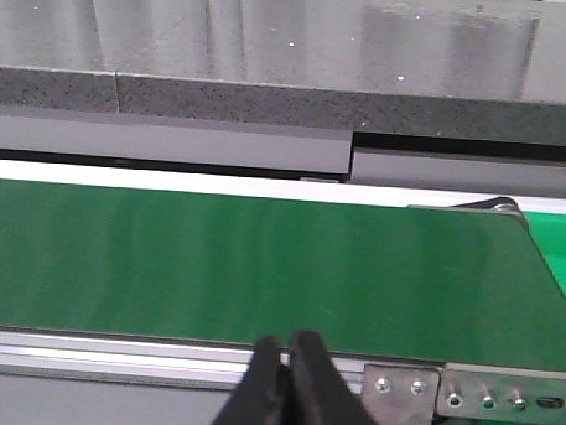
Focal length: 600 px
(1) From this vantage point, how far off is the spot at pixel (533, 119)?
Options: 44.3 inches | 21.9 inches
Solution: 21.9 inches
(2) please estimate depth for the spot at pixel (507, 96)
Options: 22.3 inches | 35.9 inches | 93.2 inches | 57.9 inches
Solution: 22.3 inches
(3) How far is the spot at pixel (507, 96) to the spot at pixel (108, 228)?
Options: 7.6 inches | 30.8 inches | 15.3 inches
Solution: 15.3 inches
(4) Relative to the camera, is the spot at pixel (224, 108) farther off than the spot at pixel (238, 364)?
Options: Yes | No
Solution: Yes
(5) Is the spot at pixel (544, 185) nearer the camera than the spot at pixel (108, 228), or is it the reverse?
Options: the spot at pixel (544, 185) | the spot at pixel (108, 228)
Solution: the spot at pixel (108, 228)
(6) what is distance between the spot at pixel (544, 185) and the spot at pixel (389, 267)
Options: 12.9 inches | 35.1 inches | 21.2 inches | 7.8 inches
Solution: 12.9 inches
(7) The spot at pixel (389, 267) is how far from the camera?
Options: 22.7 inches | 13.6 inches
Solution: 13.6 inches
